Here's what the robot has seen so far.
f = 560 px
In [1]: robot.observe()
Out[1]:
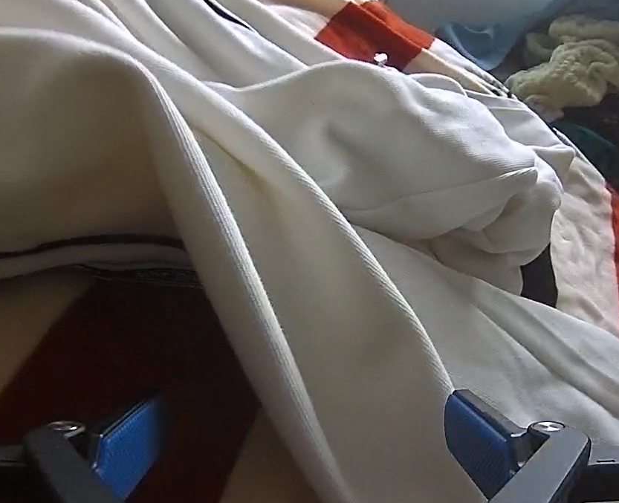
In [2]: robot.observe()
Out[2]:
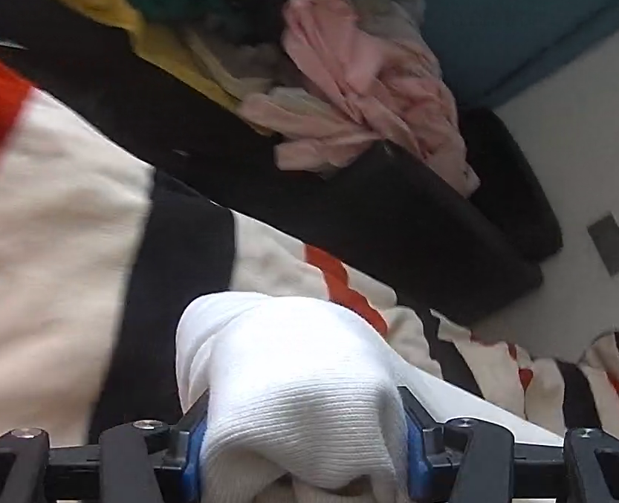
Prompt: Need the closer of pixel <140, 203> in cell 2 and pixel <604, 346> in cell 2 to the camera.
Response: pixel <140, 203> in cell 2

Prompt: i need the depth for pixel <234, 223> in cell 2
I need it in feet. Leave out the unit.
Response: 1.6

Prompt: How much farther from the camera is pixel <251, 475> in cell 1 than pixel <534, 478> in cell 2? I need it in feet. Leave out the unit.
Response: 0.4

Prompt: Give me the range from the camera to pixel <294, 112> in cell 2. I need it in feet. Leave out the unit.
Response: 3.3

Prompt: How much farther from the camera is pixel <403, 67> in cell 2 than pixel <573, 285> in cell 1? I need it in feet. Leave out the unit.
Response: 2.2

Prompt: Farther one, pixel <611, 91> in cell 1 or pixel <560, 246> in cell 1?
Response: pixel <611, 91> in cell 1

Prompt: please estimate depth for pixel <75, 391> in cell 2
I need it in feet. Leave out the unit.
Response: 1.0

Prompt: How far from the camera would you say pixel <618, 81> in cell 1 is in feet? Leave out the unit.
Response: 4.2

